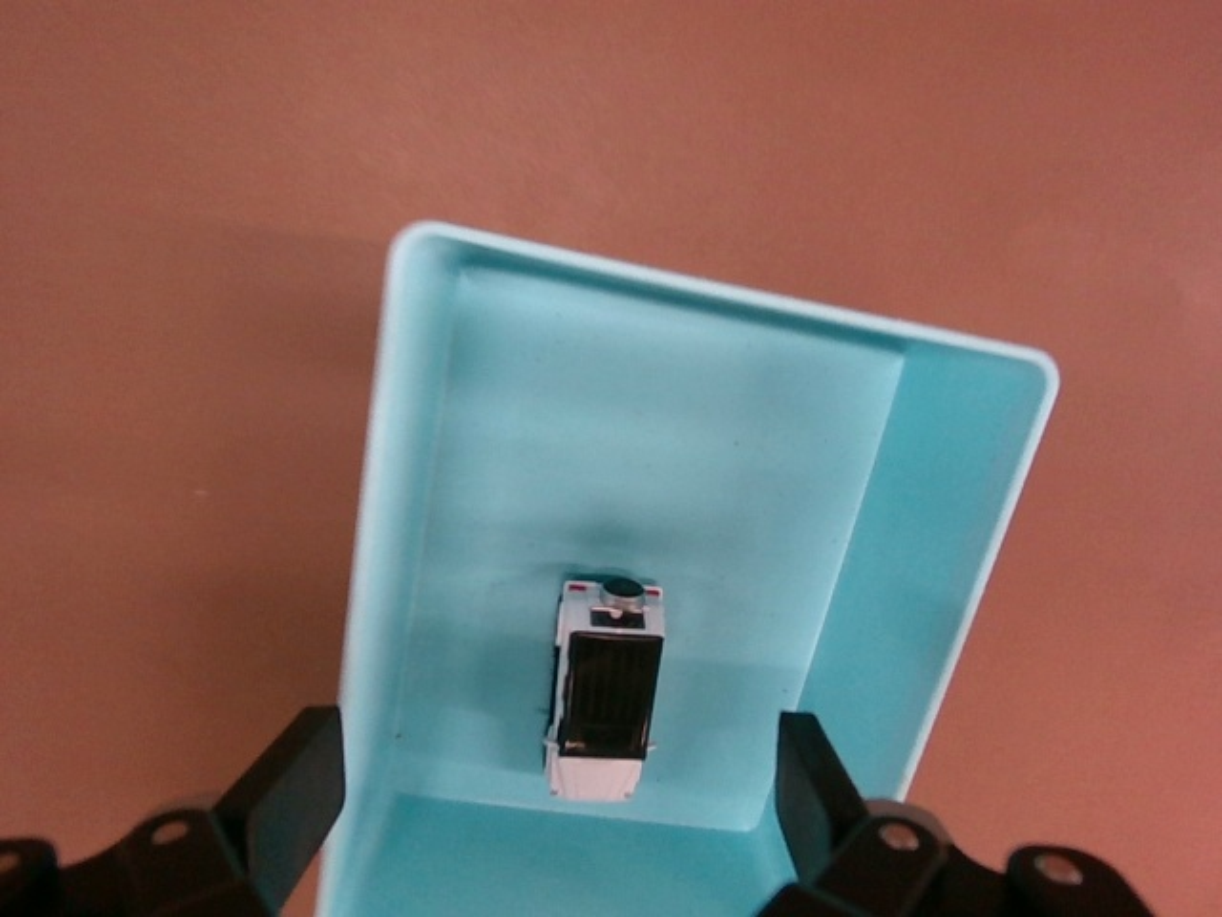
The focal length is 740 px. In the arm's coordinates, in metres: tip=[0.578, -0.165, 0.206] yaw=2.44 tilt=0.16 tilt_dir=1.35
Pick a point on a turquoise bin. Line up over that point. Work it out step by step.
Turquoise bin: at (808, 467)
Where the gripper would land: (556, 474)
Offset right in the image ≈ 0.126 m
Offset up in the image ≈ 0.000 m
Image right, in the arm's axes = (cos(yaw), sin(yaw)) = (cos(2.44), sin(2.44)) = (-0.764, 0.645)
Image up, in the arm's axes = (-sin(yaw), cos(yaw)) = (-0.645, -0.764)
Move = offset right * image right + offset up * image up = 0.126 * (-0.764, 0.645) + 0.000 * (-0.645, -0.764) = (-0.096, 0.081) m
Target = tip + move = (0.578, -0.165) + (-0.096, 0.081) = (0.482, -0.084) m
Distance to move = sqrt((-0.096)^2 + 0.081^2) = 0.126 m
Lined up before moving (within 0.02 m)? 0.126 >= 0.02, so no
